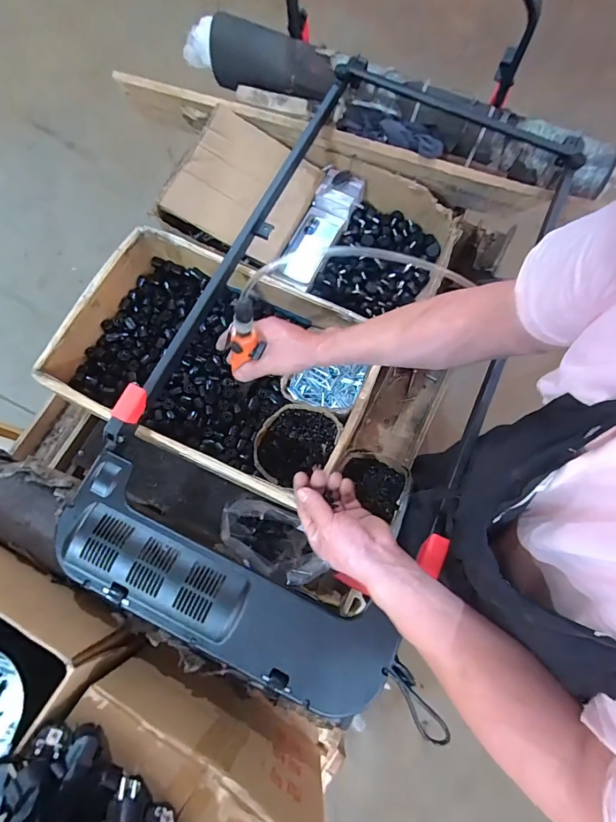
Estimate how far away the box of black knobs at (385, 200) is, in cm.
86.2
